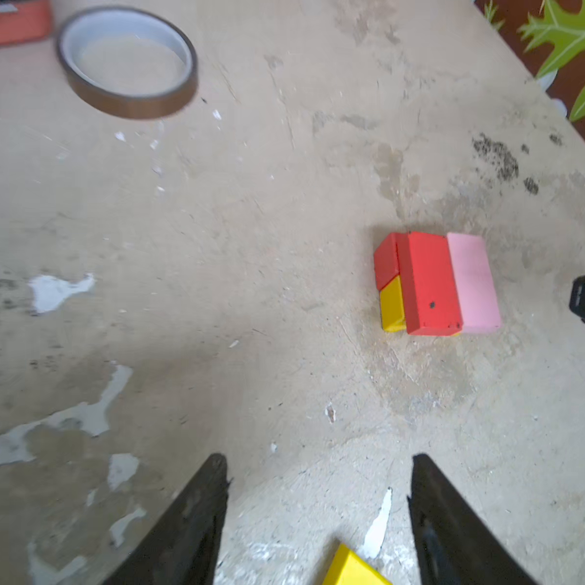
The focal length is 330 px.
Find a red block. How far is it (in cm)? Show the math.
Position in the image: (430, 293)
Edges: (422, 233), (435, 335)
Size in the image = sqrt((435 - 422)**2 + (335 - 233)**2) = 103 px
True size ~ 6.2 cm
Depth = focal length * true size / size in the image = 330 * 6.2 / 103 = 19.9 cm
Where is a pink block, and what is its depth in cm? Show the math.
Position in the image: (469, 250)
Edges: (466, 234), (482, 333)
Size in the image = sqrt((482 - 466)**2 + (333 - 234)**2) = 100 px
True size ~ 6.3 cm
Depth = focal length * true size / size in the image = 330 * 6.3 / 100 = 20.8 cm
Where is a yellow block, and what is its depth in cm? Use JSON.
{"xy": [391, 295], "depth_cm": 22.2}
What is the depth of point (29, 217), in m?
0.194
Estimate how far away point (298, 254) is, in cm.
23.4
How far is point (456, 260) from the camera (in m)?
0.212
